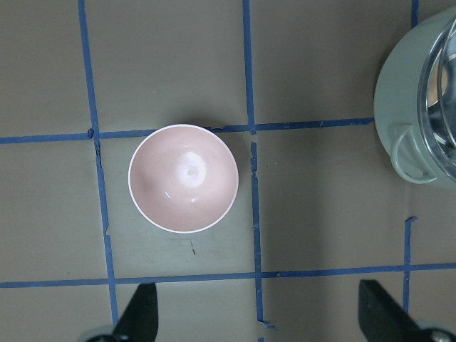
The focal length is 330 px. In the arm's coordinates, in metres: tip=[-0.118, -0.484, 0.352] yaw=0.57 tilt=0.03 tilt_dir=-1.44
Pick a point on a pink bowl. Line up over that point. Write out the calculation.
Pink bowl: pixel (182, 171)
Spot straight below the gripper: (241, 177)
Error right in the picture: about -0.090 m
Error up in the picture: about 0.012 m
Picture right, in the arm's axes = (cos(yaw), sin(yaw)) = (cos(0.57), sin(0.57)) = (0.842, 0.540)
Picture up, in the arm's axes = (-sin(yaw), cos(yaw)) = (-0.540, 0.842)
Move = error right * picture right + error up * picture up = -0.090 * (0.842, 0.540) + 0.012 * (-0.540, 0.842) = (-0.082, -0.038) m
New position = tip + move = (-0.118, -0.484) + (-0.082, -0.038) = (-0.200, -0.522) m
Length of the move = sqrt((-0.082)^2 + (-0.038)^2) = 0.090 m
Lined up before moving (within 0.02 m)? 0.090 >= 0.02, so no
